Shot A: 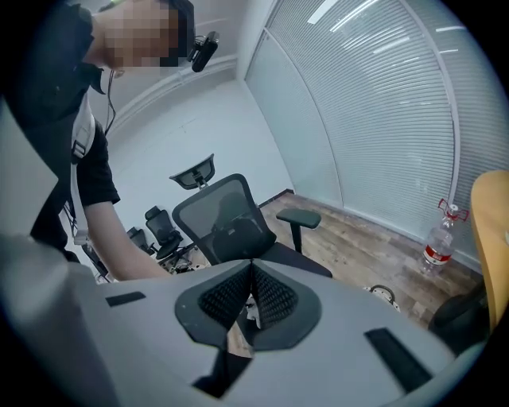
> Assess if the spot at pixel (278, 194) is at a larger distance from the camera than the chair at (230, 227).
yes
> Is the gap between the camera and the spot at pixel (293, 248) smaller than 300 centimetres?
yes
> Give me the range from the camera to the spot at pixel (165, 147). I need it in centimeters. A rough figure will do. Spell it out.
one hundred eighty centimetres
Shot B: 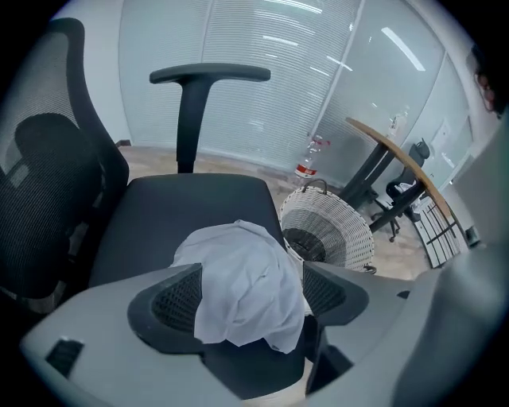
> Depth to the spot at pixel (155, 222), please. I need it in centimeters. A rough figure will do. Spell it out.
twenty-two centimetres
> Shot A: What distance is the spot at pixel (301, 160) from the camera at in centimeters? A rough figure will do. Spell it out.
one hundred seventy centimetres
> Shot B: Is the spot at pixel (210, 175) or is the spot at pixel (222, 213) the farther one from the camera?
the spot at pixel (210, 175)
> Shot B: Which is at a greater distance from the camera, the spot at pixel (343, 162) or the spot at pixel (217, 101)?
the spot at pixel (343, 162)
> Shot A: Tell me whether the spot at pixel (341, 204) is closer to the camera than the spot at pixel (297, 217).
no
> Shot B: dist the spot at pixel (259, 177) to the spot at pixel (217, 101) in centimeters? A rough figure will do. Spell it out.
eighty-two centimetres
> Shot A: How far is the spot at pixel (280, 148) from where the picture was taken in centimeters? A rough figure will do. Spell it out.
two hundred three centimetres
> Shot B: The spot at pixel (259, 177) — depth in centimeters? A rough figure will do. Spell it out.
one hundred fourteen centimetres
